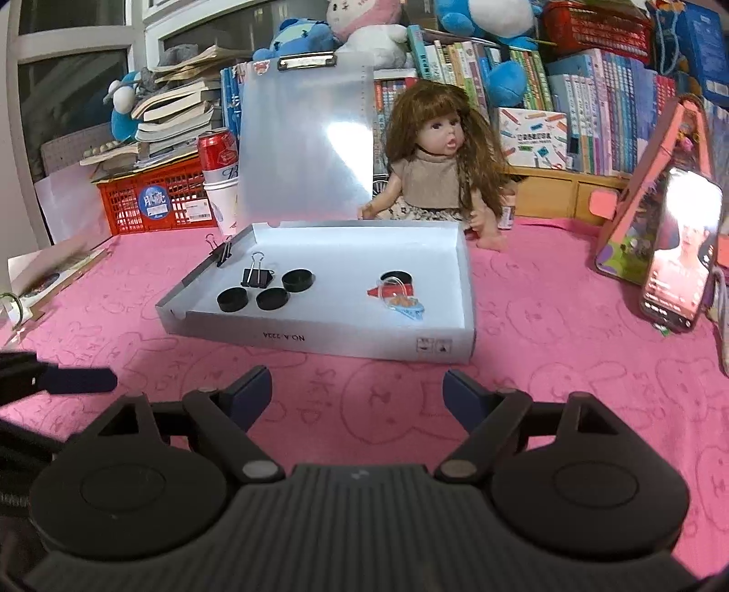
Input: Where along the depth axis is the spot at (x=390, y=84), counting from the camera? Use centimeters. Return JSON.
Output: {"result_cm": 48.5}
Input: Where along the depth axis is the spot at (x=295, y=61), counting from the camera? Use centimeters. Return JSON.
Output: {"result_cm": 46.8}
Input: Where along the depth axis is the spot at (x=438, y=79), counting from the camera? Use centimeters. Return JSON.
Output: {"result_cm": 48.6}
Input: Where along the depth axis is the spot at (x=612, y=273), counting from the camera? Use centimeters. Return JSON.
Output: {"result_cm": 34.2}
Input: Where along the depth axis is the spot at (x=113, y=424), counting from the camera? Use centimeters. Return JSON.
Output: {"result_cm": 6.4}
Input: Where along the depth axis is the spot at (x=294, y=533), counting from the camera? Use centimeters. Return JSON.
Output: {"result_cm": 4.0}
